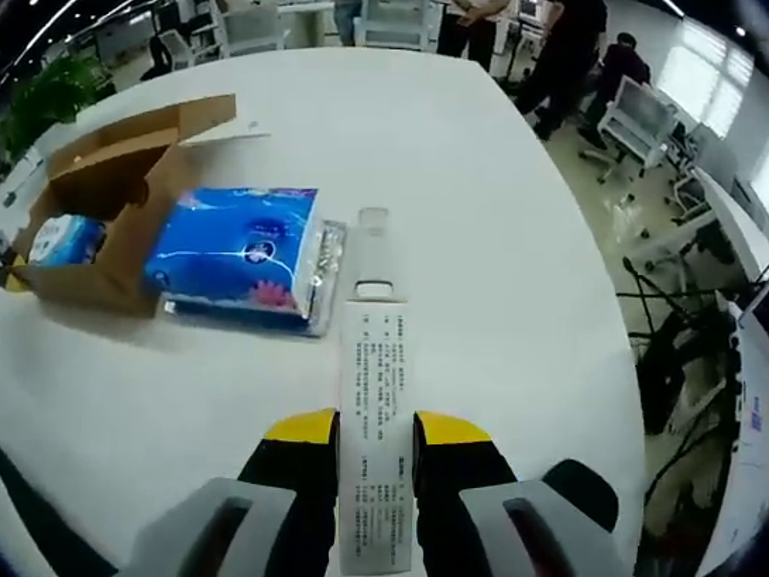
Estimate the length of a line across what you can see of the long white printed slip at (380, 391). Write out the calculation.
Real size ~ 2.4 cm
Edge pixels: (341, 391), (410, 392)
Size in pixels = sqrt((410 - 341)**2 + (392 - 391)**2) = 69 px
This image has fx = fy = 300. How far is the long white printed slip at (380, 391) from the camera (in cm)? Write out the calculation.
Distance = focal length * real size / size in pixels = 300 * 2.4 / 69 = 10.4 cm
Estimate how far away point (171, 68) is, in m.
1.747
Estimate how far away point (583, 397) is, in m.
0.196
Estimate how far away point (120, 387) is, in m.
0.190
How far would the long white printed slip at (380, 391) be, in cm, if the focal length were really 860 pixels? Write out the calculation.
Distance = focal length * real size / size in pixels = 860 * 2.4 / 69 = 29.9 cm
